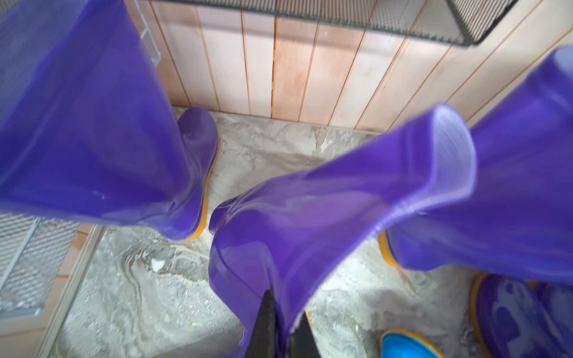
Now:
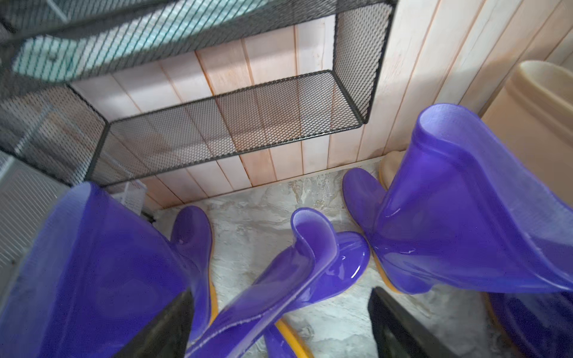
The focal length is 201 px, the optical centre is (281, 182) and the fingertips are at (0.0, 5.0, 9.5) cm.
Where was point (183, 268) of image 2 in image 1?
[186, 160]
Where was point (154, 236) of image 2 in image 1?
[164, 101]
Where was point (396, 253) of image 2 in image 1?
[422, 218]
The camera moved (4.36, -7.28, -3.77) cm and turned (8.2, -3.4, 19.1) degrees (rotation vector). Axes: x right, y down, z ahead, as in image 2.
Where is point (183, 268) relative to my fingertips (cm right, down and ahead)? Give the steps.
In image 1: (186, 160)
Lens distortion: small, but non-square pixels can throw off triangulation
Estimated depth ≈ 29.8 cm
Right of the camera ≈ -14.6 cm
Down from the camera ≈ 11.9 cm
From the fingertips = (right, down, depth) − fingertips = (-14.6, 11.9, 29.8) − (0.0, 5.0, 9.5) = (-14.6, 6.9, 20.3) cm
Between the fingers? no
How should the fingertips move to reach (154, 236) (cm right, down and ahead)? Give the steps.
In image 1: (164, 101)
Lens distortion: small, but non-square pixels can throw off triangulation
Estimated depth ≈ 26.3 cm
Right of the camera ≈ -16.7 cm
Down from the camera ≈ 6.5 cm
From the fingertips = (right, down, depth) − fingertips = (-16.7, 6.5, 26.3) − (0.0, 5.0, 9.5) = (-16.7, 1.5, 16.8) cm
Between the fingers? no
